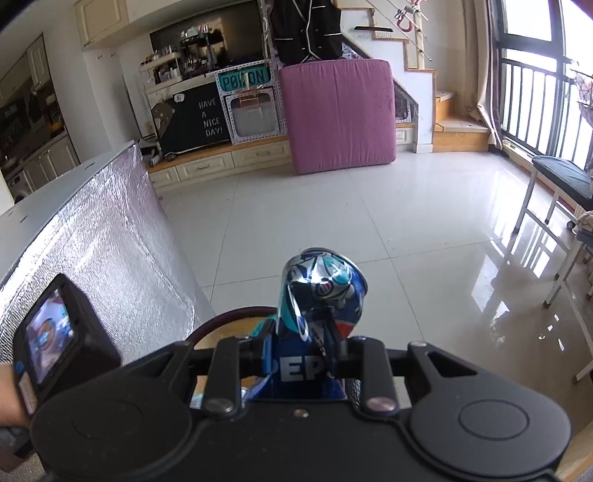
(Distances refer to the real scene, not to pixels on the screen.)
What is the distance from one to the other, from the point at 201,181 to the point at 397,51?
178.7 centimetres

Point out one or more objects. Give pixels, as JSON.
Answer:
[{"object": "crushed can", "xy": [322, 293]}]

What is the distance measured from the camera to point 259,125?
1798 millimetres

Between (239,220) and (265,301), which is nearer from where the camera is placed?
(265,301)

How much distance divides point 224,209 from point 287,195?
40.7 centimetres

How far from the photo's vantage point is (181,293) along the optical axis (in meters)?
0.584

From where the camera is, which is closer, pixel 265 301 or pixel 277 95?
pixel 265 301

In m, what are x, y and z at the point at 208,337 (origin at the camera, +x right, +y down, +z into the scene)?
(-0.148, 0.124, 0.399)

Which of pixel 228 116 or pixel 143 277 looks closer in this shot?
pixel 143 277

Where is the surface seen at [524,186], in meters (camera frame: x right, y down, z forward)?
(1.610, -0.515, 1.481)

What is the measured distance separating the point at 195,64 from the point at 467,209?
6.818ft

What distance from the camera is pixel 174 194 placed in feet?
6.580

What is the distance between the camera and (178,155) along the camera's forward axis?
1.967m

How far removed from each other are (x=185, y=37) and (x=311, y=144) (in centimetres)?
124.8

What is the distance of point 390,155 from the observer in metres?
1.781

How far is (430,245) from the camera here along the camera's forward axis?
47.03 inches

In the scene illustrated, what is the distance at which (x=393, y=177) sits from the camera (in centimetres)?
171.2

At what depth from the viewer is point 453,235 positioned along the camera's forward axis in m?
1.216
